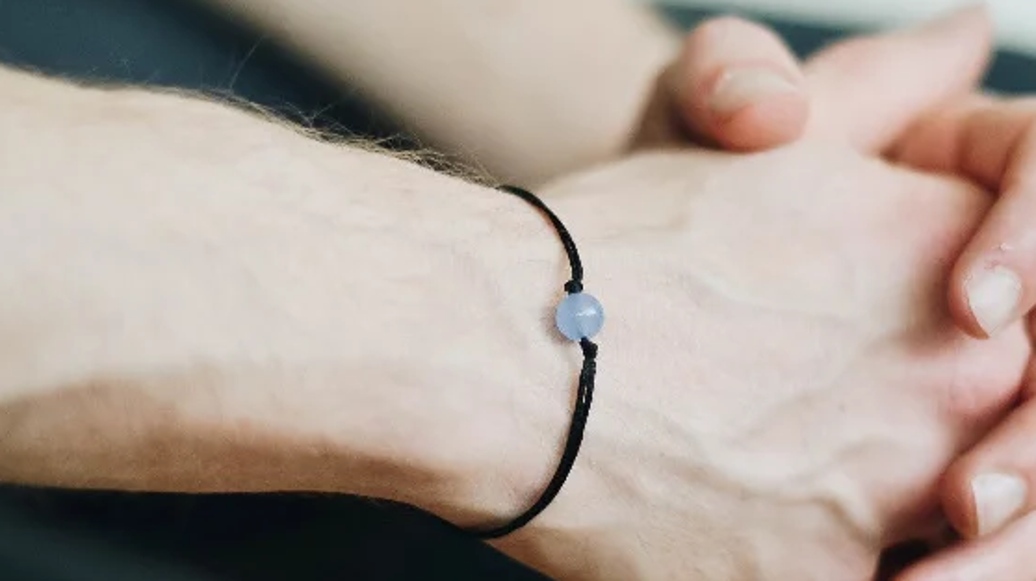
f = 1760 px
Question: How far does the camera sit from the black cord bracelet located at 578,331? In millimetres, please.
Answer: ~299 mm

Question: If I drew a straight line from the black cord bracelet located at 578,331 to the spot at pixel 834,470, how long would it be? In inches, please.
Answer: ~2.4 in

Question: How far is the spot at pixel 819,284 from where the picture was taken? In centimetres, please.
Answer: ~32.7 cm

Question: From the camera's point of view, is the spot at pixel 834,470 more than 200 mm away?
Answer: yes

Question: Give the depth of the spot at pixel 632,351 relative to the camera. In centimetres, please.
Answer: ~30.9 cm

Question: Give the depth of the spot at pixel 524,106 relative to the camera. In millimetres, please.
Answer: ~400 mm

